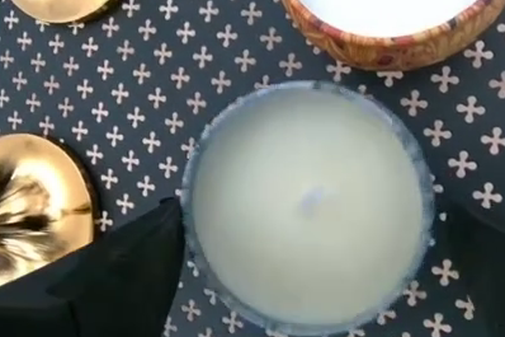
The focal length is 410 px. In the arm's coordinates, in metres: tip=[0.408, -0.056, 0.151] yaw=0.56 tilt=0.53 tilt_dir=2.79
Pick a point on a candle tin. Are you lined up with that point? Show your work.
Candle tin: pixel (287, 328)
Where the gripper would land: (321, 221)
Gap right in the picture ≈ -0.003 m
Gap up in the picture ≈ -0.022 m
Picture right, in the arm's axes = (cos(yaw), sin(yaw)) = (cos(0.56), sin(0.56)) = (0.847, 0.531)
Picture up, in the arm's axes = (-sin(yaw), cos(yaw)) = (-0.531, 0.847)
Move = gap right · picture right + gap up · picture up = -0.003 · (0.847, 0.531) + (-0.022) · (-0.531, 0.847) = (0.009, -0.020) m
New position = tip + move = (0.408, -0.056) + (0.009, -0.020) = (0.417, -0.076) m
Distance to move = √(0.009² + (-0.020)²) = 0.022 m
Lined up (within 0.02 m)? 0.022 ≥ 0.02, so no
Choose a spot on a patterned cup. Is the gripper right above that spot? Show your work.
Patterned cup: pixel (391, 18)
Where the gripper would land: (321, 221)
Gap right in the picture ≈ 0.021 m
Gap up in the picture ≈ 0.046 m
Picture right, in the arm's axes = (cos(yaw), sin(yaw)) = (cos(0.56), sin(0.56)) = (0.847, 0.531)
Picture up, in the arm's axes = (-sin(yaw), cos(yaw)) = (-0.531, 0.847)
Move = gap right · picture right + gap up · picture up = 0.021 · (0.847, 0.531) + 0.046 · (-0.531, 0.847) = (-0.007, 0.050) m
New position = tip + move = (0.408, -0.056) + (-0.007, 0.050) = (0.401, -0.006) m
Distance to move = √((-0.007)² + 0.050²) = 0.050 m
Lined up (within 0.02 m)? 0.050 ≥ 0.02, so no
